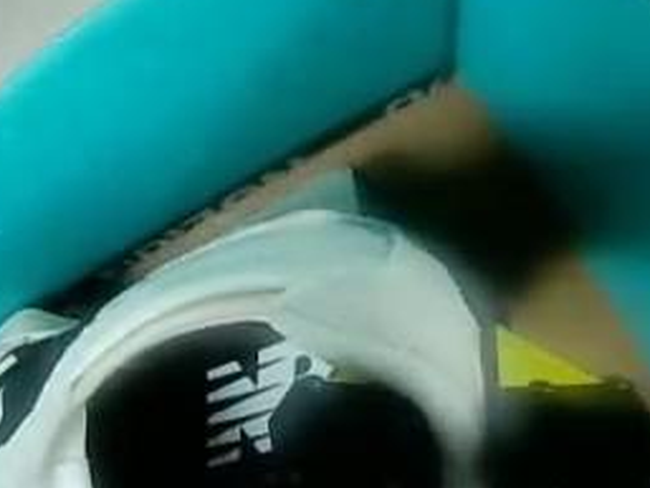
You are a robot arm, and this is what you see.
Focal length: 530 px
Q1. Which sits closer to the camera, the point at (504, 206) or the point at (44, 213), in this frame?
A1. point at (44, 213)

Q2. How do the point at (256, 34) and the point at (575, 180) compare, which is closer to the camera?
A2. point at (256, 34)

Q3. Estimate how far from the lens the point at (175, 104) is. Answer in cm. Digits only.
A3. 13.7

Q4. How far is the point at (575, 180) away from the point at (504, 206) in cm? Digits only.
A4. 5.3

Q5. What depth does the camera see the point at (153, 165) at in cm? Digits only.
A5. 16.4

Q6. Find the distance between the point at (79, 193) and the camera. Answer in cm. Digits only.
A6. 15.4

